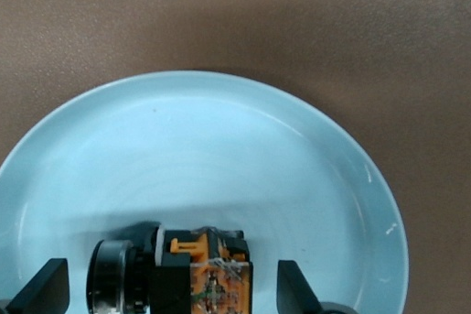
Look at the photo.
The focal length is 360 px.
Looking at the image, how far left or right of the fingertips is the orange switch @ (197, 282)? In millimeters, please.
Just about 11 mm to the right.

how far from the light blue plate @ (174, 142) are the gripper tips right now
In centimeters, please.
It's 6.5 cm.

